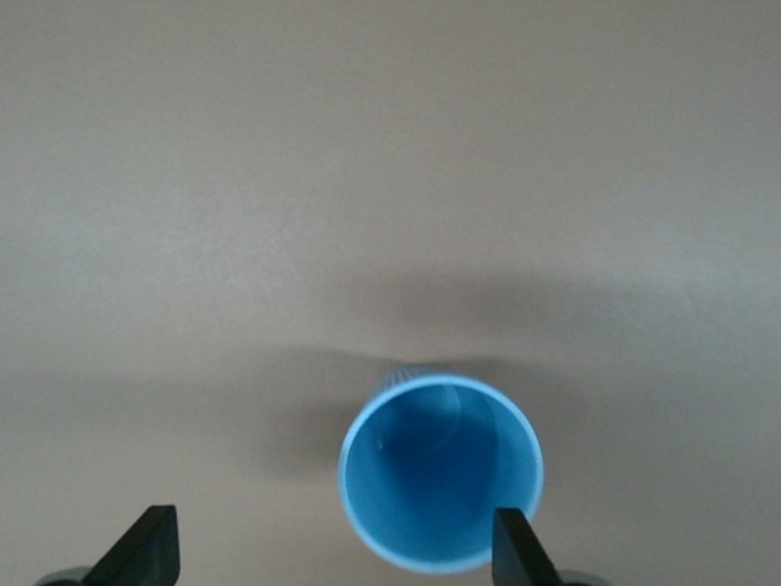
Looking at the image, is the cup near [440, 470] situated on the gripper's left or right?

right

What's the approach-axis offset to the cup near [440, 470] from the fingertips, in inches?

5.0

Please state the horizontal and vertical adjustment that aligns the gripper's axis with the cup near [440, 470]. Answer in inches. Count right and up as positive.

2.0, -0.9

